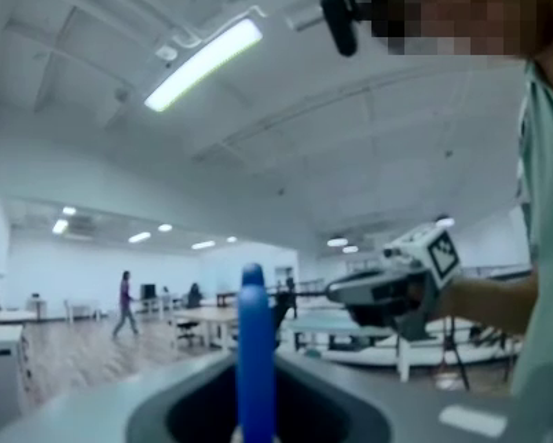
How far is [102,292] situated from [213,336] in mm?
4689

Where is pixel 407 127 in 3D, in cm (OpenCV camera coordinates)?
(238.9, -175.1, 343.6)

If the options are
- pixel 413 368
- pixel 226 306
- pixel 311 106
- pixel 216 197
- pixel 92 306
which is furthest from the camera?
pixel 92 306

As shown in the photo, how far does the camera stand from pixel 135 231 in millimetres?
5565

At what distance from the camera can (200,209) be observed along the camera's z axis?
11.347 feet

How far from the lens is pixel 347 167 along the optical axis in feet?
15.350

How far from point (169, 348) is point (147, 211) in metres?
2.503

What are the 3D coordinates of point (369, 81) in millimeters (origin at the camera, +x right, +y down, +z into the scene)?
(1226, -1833, 2438)

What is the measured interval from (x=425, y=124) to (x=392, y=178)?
2.001 metres

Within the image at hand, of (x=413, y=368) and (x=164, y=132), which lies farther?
(x=164, y=132)

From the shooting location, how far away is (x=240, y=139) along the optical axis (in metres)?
3.324

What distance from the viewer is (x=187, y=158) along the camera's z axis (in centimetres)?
335.8

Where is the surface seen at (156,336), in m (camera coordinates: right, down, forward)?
(-2.618, 2.485, 3.632)

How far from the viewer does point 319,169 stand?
474.1 centimetres

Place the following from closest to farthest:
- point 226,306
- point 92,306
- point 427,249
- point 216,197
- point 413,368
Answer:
point 427,249, point 413,368, point 226,306, point 216,197, point 92,306

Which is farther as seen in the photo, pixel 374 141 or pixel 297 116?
pixel 374 141

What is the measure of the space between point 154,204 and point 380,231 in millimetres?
6448

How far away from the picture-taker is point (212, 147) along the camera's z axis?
342.8cm

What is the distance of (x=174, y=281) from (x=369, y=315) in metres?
6.634

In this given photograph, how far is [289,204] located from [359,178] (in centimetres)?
209.4

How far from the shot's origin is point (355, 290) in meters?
0.250

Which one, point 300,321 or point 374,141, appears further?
point 374,141

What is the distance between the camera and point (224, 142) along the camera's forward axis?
335.9cm
